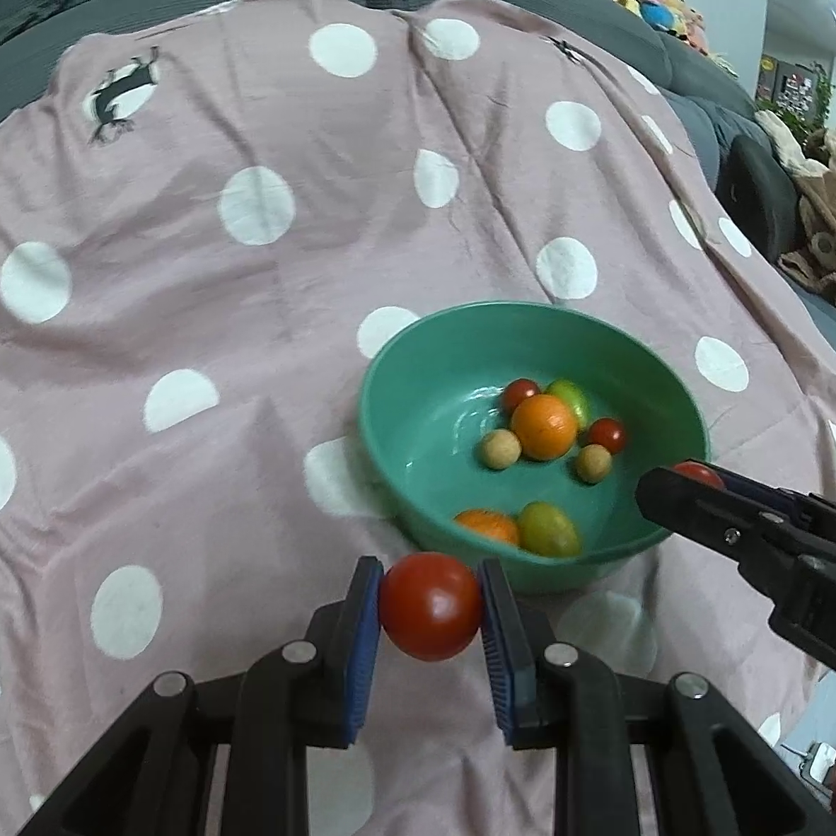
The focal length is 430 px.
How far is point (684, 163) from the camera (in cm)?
44.7
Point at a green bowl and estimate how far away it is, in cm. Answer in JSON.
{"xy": [405, 397], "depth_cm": 28.3}
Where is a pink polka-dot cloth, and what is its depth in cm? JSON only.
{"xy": [186, 298], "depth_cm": 29.7}
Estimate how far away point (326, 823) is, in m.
0.136
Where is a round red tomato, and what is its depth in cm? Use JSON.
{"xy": [431, 607], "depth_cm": 10.1}
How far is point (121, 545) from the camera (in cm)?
26.2
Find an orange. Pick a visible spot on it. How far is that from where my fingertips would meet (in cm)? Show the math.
Where the fingertips would meet: pixel (432, 575), depth: about 13.1 cm
Orange: pixel (544, 426), depth: about 27.6 cm
Forward = object depth - fingertip depth = 27.6 - 13.1 = 14.5 cm
Right of the fingertips: about 7.3 cm
Down from the fingertips: about -5.8 cm
Total distance = sqrt(forward^2 + right^2 + down^2) = sqrt(14.5^2 + 7.3^2 + (-5.8)^2) = 17.2 cm
